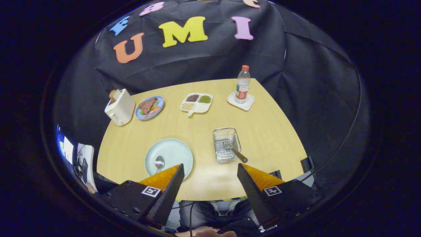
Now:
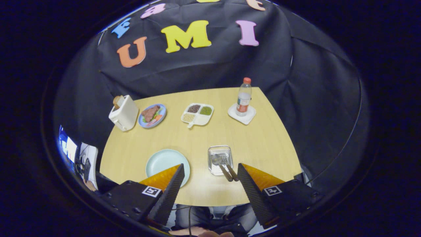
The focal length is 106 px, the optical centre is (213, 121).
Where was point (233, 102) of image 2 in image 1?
[231, 91]
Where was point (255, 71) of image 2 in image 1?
[250, 63]
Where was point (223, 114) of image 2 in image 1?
[222, 101]
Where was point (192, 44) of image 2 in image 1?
[189, 39]
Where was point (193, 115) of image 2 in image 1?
[192, 103]
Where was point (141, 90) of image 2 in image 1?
[137, 85]
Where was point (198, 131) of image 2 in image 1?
[198, 119]
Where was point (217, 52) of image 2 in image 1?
[213, 46]
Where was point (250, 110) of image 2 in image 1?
[249, 97]
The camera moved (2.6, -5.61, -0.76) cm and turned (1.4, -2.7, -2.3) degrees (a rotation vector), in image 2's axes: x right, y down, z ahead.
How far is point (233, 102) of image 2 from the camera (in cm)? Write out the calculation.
In image 1: (231, 91)
Lens distortion: too large to triangulate
Depth by eye ~ 61.7 cm
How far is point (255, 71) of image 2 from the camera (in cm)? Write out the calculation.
In image 1: (250, 63)
Lens distortion: too large to triangulate
Depth by eye ~ 74.0 cm
